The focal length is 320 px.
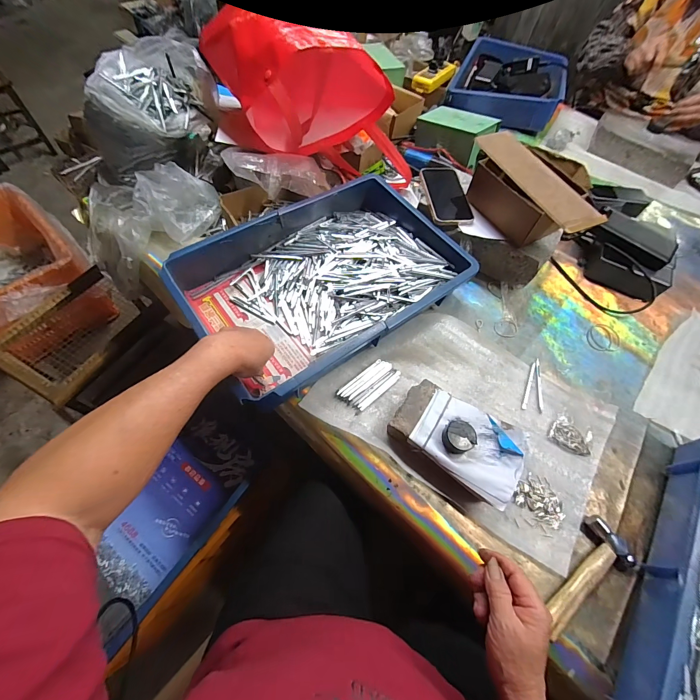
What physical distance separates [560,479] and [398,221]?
0.50 metres

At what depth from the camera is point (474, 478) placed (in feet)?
1.32

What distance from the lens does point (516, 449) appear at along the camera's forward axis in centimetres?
41.3

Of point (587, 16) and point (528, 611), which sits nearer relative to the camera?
point (528, 611)

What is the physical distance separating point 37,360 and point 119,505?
1.04 metres

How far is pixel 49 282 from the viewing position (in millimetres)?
854

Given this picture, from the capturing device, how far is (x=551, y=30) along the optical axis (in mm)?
1208

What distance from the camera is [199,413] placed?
71.6 cm

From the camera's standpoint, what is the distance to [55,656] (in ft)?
0.51

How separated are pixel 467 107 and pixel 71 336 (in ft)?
4.34

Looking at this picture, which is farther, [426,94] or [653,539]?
[426,94]

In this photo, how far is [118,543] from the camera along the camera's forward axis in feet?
1.93

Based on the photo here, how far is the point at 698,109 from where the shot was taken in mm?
736

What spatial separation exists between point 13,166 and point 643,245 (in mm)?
2151

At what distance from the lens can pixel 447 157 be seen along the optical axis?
69.7 centimetres

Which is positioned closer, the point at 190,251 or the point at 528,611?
the point at 528,611

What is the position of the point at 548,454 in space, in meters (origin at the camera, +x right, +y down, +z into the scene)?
(0.283, 0.150, 0.461)

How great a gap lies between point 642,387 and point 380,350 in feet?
1.40

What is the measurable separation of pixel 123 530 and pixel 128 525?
0.033 feet

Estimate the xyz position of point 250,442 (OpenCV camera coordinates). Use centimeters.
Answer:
(-21.3, 19.8, 69.5)

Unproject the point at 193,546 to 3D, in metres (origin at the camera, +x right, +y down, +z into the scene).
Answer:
(-0.264, 0.331, 0.545)

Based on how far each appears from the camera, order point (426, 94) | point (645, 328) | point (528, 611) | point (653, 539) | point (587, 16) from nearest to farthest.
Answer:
1. point (528, 611)
2. point (653, 539)
3. point (645, 328)
4. point (426, 94)
5. point (587, 16)

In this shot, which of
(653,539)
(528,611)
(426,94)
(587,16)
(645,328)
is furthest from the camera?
(587,16)
